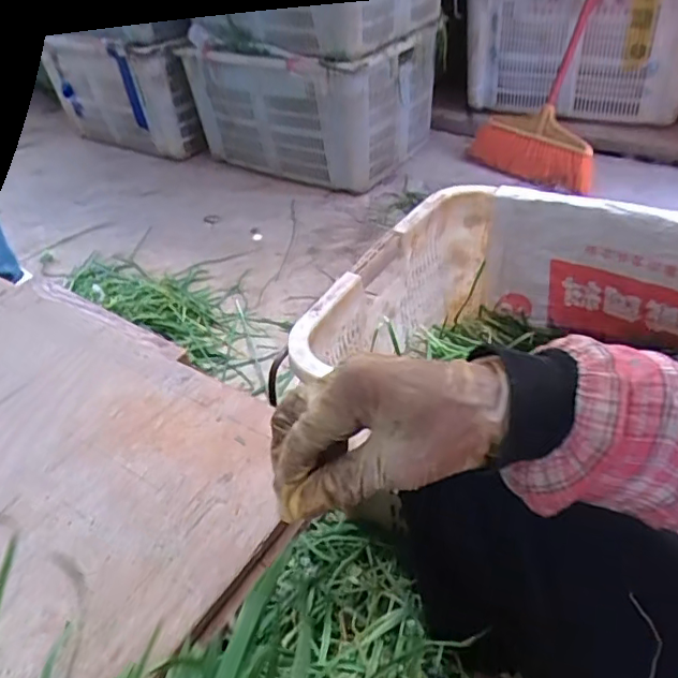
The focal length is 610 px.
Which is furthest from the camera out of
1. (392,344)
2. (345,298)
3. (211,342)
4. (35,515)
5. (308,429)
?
(211,342)

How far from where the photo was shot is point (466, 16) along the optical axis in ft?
5.216

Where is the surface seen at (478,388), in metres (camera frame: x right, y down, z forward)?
(0.065, 0.023, 0.284)

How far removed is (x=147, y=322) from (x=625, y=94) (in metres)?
1.354

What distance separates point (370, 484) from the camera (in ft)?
0.935

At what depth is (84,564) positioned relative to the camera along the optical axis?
44.7 centimetres

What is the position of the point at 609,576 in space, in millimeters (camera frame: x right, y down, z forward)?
(192, 169, 434)

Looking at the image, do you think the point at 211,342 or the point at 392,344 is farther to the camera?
the point at 211,342

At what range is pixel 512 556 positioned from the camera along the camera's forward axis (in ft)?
1.492

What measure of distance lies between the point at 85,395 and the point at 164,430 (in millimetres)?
104

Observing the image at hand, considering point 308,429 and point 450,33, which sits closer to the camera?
point 308,429

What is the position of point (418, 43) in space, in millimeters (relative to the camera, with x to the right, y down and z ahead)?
(190, -704, 1457)

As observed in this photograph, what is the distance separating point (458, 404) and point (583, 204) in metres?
0.658

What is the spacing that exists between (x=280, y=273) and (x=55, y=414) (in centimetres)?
87.1

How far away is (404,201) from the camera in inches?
61.78

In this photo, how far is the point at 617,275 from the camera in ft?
2.774

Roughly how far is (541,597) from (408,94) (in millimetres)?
1371

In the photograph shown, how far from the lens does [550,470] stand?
0.301 m

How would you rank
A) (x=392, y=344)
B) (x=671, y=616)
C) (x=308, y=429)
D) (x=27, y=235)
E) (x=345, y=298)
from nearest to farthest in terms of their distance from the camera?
(x=308, y=429) < (x=671, y=616) < (x=345, y=298) < (x=392, y=344) < (x=27, y=235)

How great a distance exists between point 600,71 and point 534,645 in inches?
64.24

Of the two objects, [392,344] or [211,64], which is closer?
[392,344]

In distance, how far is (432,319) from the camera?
96.9 cm

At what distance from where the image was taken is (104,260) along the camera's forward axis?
1.488m
